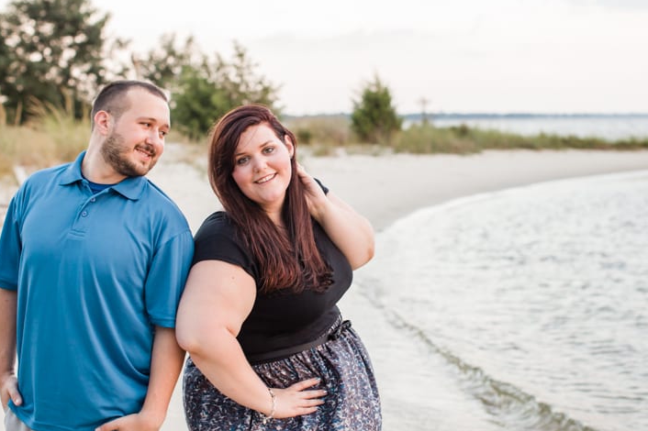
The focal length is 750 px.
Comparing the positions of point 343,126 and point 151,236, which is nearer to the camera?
point 151,236

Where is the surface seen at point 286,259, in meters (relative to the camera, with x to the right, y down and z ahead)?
(-0.12, 0.14, 2.35)

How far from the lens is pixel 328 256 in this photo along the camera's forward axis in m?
2.53

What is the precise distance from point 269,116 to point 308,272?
539 mm

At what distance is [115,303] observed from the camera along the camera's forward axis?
2114 millimetres

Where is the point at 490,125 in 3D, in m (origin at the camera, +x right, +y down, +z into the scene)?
(6.50, -3.53, 29.33)

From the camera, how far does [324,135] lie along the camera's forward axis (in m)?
21.9

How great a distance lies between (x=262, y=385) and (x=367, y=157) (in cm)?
1726

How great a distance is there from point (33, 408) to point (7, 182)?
770 cm

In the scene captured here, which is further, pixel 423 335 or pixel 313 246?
pixel 423 335

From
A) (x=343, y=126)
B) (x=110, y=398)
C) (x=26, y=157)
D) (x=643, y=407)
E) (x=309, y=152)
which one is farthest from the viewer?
(x=343, y=126)

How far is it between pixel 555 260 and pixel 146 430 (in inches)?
354

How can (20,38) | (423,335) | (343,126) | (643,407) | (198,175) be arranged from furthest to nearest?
(20,38)
(343,126)
(198,175)
(423,335)
(643,407)

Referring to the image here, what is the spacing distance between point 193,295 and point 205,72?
16.3m

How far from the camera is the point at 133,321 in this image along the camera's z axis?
2.14m

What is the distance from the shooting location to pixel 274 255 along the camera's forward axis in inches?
91.2

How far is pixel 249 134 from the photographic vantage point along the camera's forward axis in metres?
2.44

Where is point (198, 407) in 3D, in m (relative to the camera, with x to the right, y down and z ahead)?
(-0.41, 0.62, 2.43)

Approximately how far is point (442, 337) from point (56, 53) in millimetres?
25840

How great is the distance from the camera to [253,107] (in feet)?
8.12

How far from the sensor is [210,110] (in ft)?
55.2

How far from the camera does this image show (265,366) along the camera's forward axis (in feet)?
8.01

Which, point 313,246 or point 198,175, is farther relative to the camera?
point 198,175
